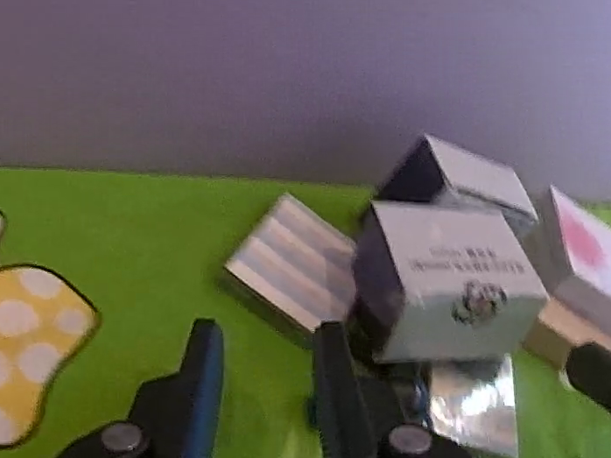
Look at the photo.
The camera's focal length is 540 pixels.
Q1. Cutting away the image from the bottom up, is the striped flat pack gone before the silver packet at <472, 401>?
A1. no

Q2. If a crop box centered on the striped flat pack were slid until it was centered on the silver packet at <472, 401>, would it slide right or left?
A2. right

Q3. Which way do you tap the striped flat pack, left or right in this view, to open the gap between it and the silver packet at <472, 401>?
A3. left

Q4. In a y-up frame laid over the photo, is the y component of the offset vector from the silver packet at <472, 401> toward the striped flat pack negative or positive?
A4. positive

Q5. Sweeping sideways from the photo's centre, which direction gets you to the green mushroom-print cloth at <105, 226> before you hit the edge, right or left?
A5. left

